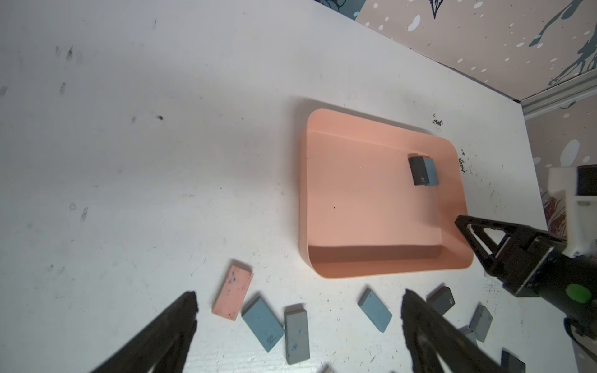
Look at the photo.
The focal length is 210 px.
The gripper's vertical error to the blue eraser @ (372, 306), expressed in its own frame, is 0.163 metres down.
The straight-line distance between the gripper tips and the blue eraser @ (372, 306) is 0.218 metres.
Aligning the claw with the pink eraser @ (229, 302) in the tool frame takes 0.068 metres to the left and 0.105 metres down.
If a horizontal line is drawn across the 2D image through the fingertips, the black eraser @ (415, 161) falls above it.
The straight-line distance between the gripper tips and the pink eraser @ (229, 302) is 0.145 metres.
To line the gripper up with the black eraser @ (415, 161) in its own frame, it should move 0.195 metres to the right and 0.038 metres down.
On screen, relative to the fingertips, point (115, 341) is lower.
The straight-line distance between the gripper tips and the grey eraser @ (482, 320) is 0.408 metres.
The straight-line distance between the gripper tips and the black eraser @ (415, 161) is 0.327 metres.
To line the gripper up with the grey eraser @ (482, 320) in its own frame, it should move 0.294 metres to the right and 0.246 metres down.
